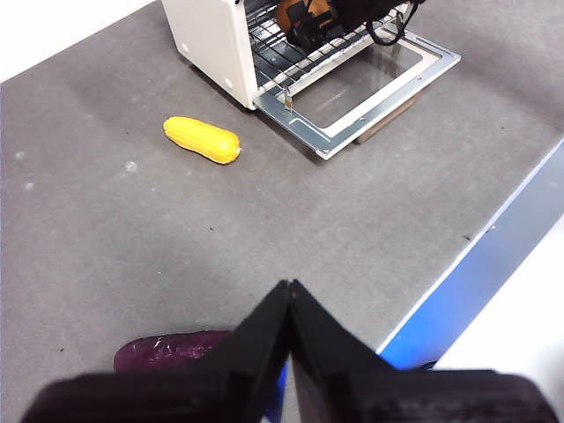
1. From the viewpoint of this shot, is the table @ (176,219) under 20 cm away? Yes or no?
No
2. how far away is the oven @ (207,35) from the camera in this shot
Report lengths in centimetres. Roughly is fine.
56 cm
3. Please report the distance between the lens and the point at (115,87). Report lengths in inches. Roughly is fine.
27 in
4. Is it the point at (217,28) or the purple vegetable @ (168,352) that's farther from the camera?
The point at (217,28)
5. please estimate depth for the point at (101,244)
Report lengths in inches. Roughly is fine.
21 in
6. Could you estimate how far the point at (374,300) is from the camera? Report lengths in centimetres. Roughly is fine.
47 cm
